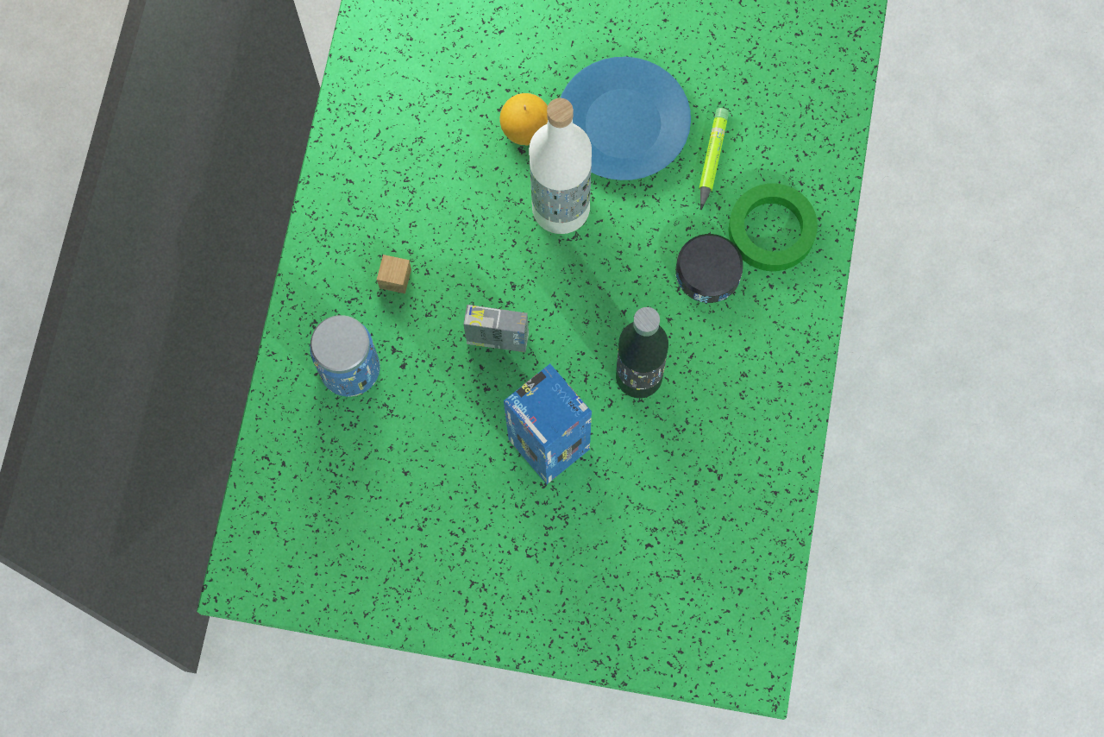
**Question:** How much is the distance from the spot at [429, 288] to the bottle at [642, 355]? Roughly is fine.
**Answer:** 1 foot

**Question:** Compared with the spot at [247, 21], is the bottle at [642, 355] farther from the camera?
Options: No | Yes
**Answer:** No

**Question:** Can you measure the cube at [394, 274] to the spot at [247, 21]? Roughly is fine.
**Answer:** 2 feet

**Question:** Along the viewing direction, how far away is the cube at [394, 274]?
Options: 8 feet | 14 feet
**Answer:** 8 feet

